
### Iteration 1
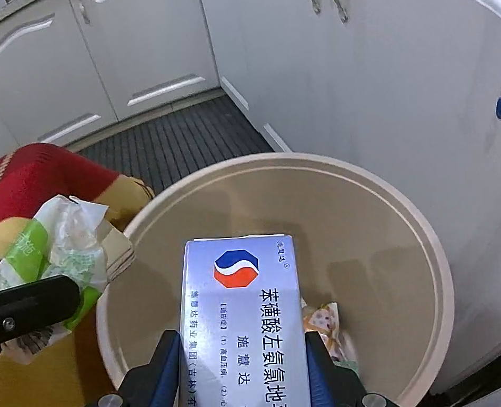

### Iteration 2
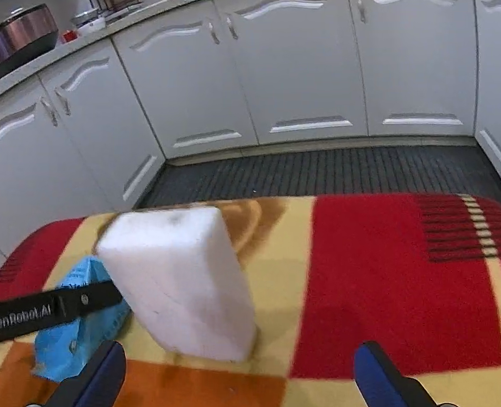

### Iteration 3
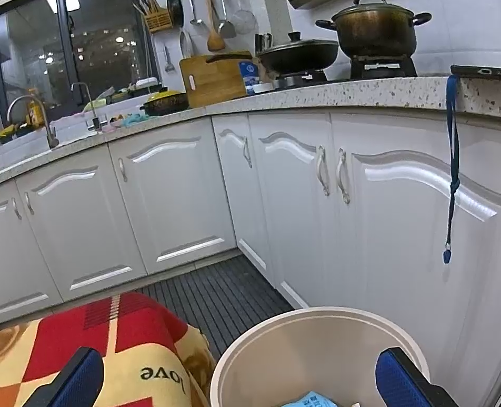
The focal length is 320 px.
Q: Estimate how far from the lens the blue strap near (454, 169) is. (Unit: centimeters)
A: 32.2cm
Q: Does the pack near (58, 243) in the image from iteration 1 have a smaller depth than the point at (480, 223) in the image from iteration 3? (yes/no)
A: yes
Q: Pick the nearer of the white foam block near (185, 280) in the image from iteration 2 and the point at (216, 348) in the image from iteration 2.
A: the white foam block near (185, 280) in the image from iteration 2
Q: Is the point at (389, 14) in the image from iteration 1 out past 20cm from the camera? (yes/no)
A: yes
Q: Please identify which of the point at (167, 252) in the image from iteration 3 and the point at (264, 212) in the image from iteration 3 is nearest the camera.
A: the point at (264, 212) in the image from iteration 3
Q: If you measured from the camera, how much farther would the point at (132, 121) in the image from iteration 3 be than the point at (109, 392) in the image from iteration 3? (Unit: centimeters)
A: 108.4cm
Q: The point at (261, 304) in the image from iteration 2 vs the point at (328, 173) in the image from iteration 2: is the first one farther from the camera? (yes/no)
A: no
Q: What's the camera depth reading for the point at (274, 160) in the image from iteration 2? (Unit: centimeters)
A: 134.9cm
